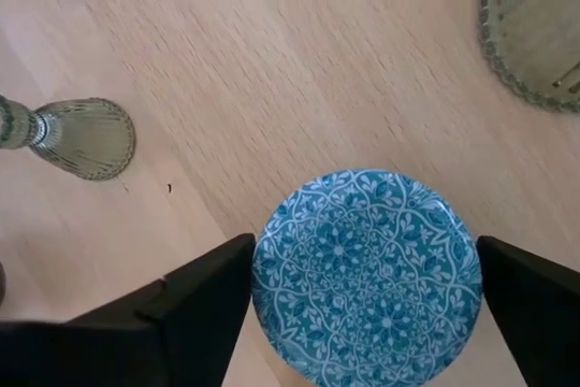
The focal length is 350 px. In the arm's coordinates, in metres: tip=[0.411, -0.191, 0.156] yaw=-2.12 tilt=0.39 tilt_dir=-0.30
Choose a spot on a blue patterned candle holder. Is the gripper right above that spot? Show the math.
Blue patterned candle holder: at (367, 278)
Where the gripper would land: (370, 251)
Error right in the picture ≈ -0.001 m
Error up in the picture ≈ -0.003 m
Picture right, in the arm's axes = (cos(yaw), sin(yaw)) = (cos(-2.12), sin(-2.12)) = (-0.522, -0.853)
Picture up, in the arm's axes = (-sin(yaw), cos(yaw)) = (0.853, -0.522)
Move = error right × picture right + error up × picture up = -0.001 × (-0.522, -0.853) + (-0.003) × (0.853, -0.522) = (-0.002, 0.002) m
New position = tip + move = (0.411, -0.191) + (-0.002, 0.002) = (0.409, -0.189) m
Length of the move = √((-0.002)² + 0.002²) = 0.003 m
Lined up (within 0.02 m)? 0.003 < 0.02, so yes
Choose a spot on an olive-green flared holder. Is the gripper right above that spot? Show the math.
Olive-green flared holder: at (89, 137)
Where the gripper would land: (370, 251)
Error right in the picture ≈ -0.215 m
Error up in the picture ≈ 0.063 m
Picture right, in the arm's axes = (cos(yaw), sin(yaw)) = (cos(-2.12), sin(-2.12)) = (-0.522, -0.853)
Picture up, in the arm's axes = (-sin(yaw), cos(yaw)) = (0.853, -0.522)
Move = error right × picture right + error up × picture up = -0.215 × (-0.522, -0.853) + 0.063 × (0.853, -0.522) = (0.166, 0.151) m
New position = tip + move = (0.411, -0.191) + (0.166, 0.151) = (0.577, -0.040) m
Length of the move = √(0.166² + 0.151²) = 0.224 m
Lined up (within 0.02 m)? 0.224 ≥ 0.02, so no
